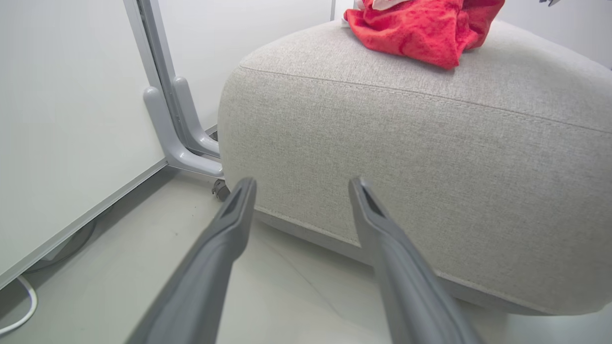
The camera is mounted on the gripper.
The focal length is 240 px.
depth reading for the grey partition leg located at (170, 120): 56.5cm
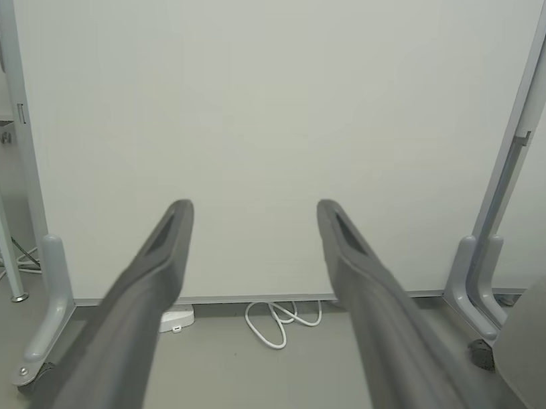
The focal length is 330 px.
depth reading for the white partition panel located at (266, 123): 63.0cm
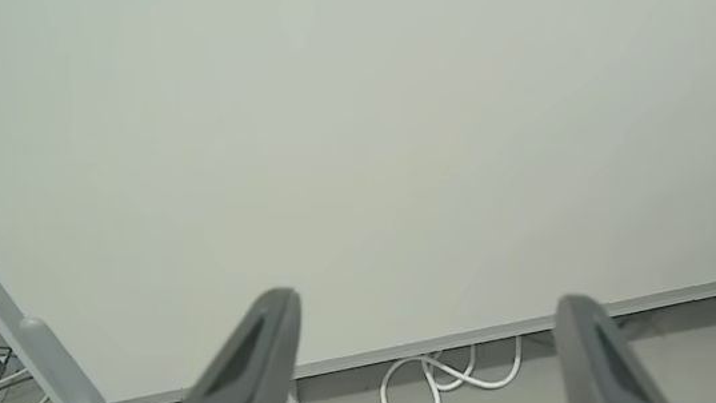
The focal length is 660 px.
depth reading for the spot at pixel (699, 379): 69.2cm
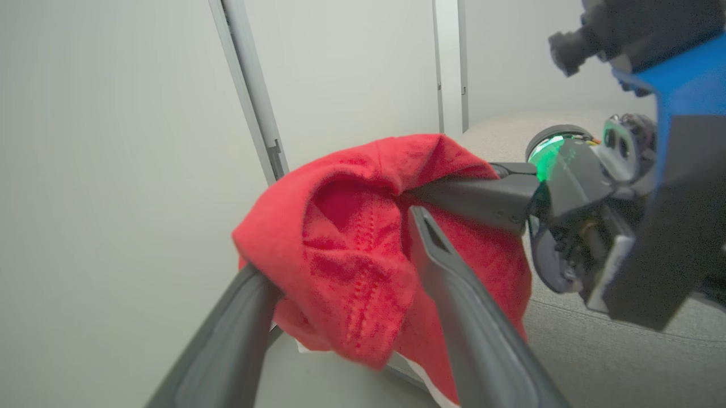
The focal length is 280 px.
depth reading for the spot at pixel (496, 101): 130.8cm
